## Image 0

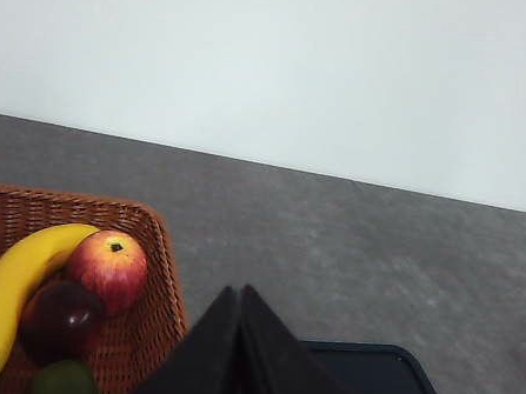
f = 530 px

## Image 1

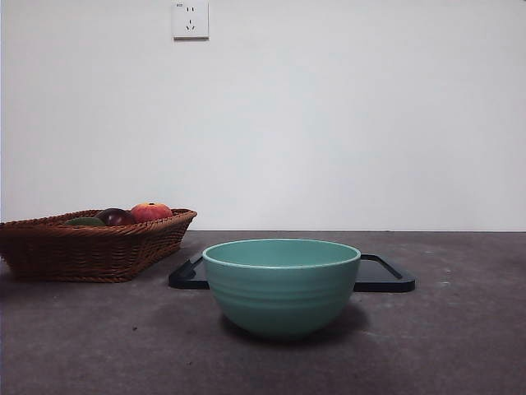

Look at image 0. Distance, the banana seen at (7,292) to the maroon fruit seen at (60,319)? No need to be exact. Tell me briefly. Straight line: 5 centimetres.
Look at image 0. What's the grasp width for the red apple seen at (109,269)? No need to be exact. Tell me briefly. The red apple seen at (109,269): about 7 centimetres.
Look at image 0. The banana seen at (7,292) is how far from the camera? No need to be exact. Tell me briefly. Roughly 42 centimetres.
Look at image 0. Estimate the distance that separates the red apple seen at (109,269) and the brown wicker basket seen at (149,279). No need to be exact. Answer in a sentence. They're about 6 centimetres apart.
